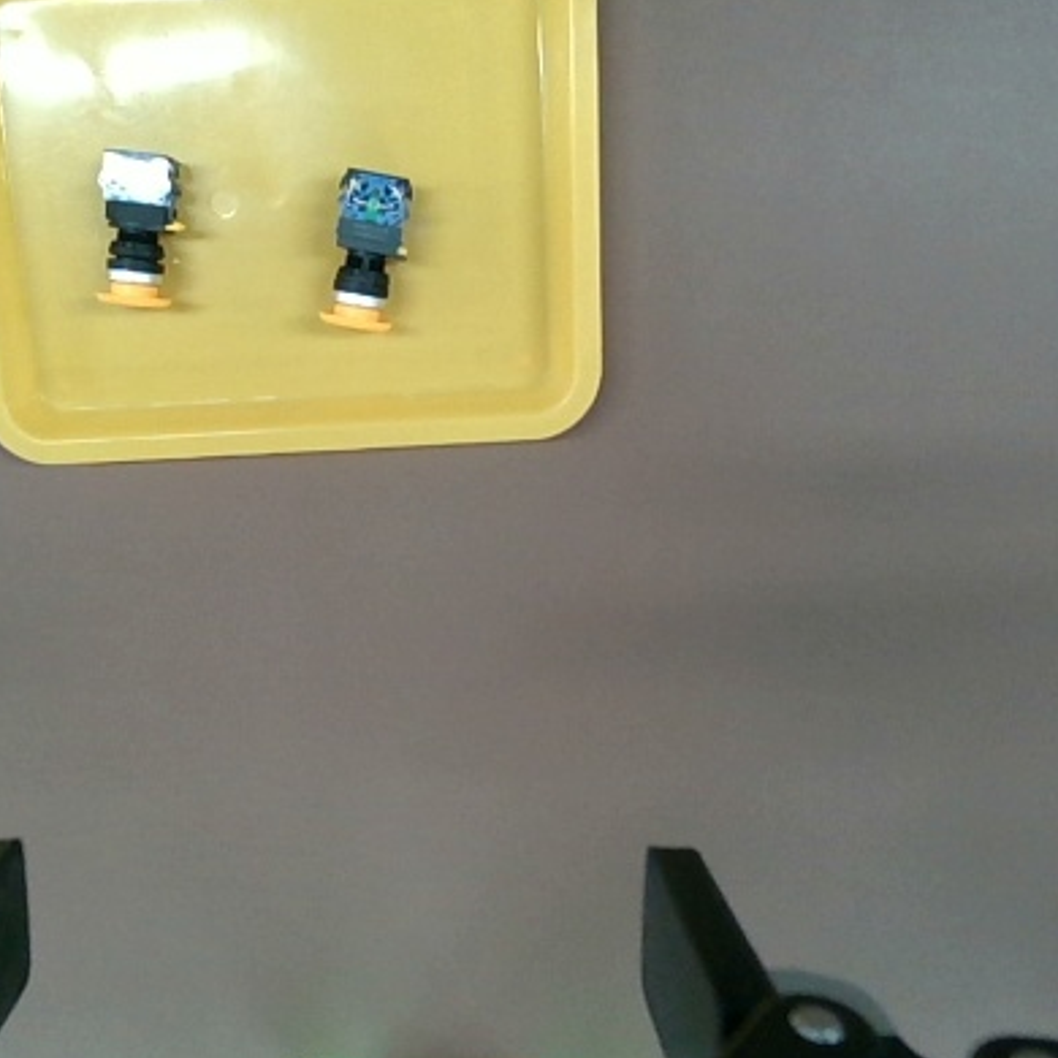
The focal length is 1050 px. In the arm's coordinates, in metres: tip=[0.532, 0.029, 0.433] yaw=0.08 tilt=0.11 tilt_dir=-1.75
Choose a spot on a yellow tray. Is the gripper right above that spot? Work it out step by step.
Yellow tray: at (278, 392)
Spot straight below the gripper: (410, 427)
Error right in the image ≈ -0.074 m
Error up in the image ≈ 0.017 m
Image right, in the arm's axes = (cos(yaw), sin(yaw)) = (cos(0.08), sin(0.08)) = (0.997, 0.080)
Image up, in the arm's axes = (-sin(yaw), cos(yaw)) = (-0.080, 0.997)
Move = error right × image right + error up × image up = -0.074 × (0.997, 0.080) + 0.017 × (-0.080, 0.997) = (-0.075, 0.011) m
Target = tip + move = (0.532, 0.029) + (-0.075, 0.011) = (0.457, 0.040) m
Length of the move = √((-0.075)² + 0.011²) = 0.076 m
Lined up (within 0.02 m)? 0.076 ≥ 0.02, so no
